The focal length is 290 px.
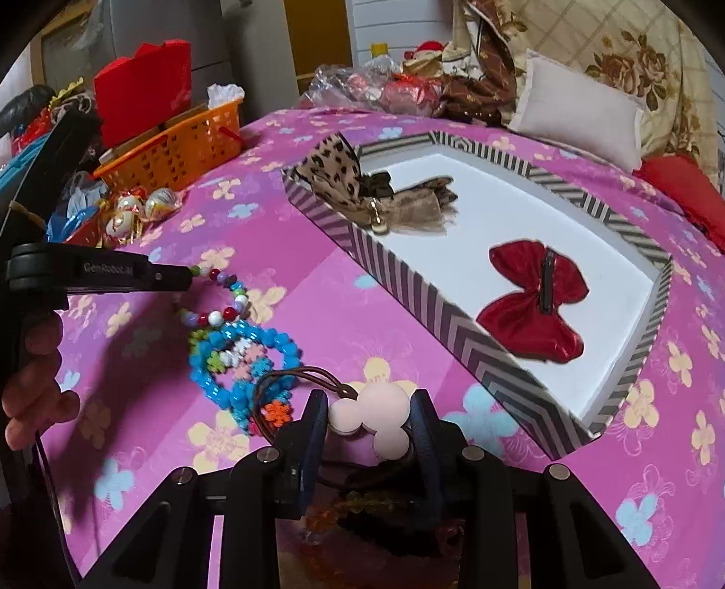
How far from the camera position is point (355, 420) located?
11.6 centimetres

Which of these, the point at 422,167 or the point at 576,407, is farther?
the point at 422,167

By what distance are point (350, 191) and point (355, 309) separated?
0.336 feet

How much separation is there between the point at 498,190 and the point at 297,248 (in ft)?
0.723

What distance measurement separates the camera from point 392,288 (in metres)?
0.179

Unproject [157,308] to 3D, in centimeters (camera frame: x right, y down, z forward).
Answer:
(-17.6, 0.8, 20.7)

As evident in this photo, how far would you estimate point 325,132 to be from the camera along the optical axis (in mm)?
532

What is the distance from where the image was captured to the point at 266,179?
1.173 ft

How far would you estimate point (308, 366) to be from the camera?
144mm

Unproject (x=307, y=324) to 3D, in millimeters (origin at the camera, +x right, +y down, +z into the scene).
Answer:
(-34, 18, 177)

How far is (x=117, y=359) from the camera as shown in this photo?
0.172m

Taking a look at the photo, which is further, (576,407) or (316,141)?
(316,141)

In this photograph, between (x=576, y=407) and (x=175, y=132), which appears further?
(x=175, y=132)

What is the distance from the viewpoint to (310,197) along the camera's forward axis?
230 millimetres

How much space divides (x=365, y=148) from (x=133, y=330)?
0.305 metres

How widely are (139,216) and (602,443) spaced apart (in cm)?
53.6

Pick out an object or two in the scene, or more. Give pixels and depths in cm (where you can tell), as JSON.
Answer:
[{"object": "blue plastic bead bracelet", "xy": [238, 363]}, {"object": "striped cardboard tray", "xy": [399, 278], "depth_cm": 16.2}, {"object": "brown cord", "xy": [368, 415]}]

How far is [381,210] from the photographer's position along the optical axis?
0.757ft
